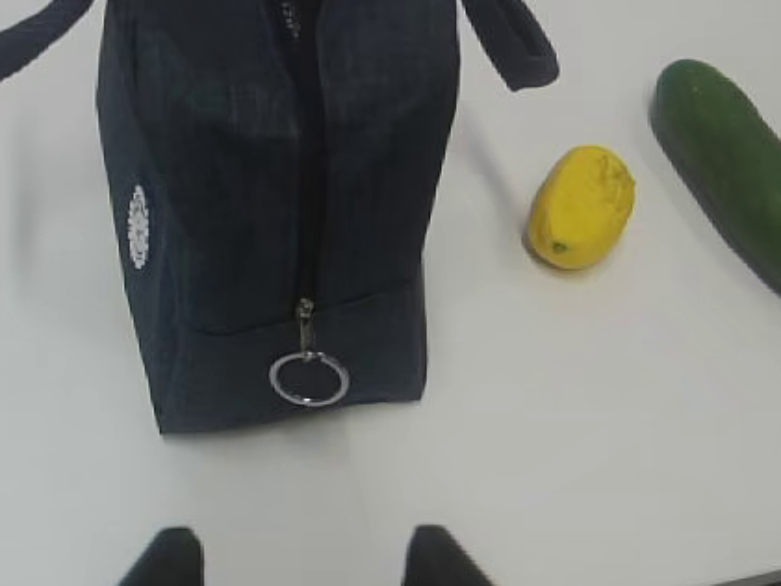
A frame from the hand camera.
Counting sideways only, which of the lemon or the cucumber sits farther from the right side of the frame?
the lemon
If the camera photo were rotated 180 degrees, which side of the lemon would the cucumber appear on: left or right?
left
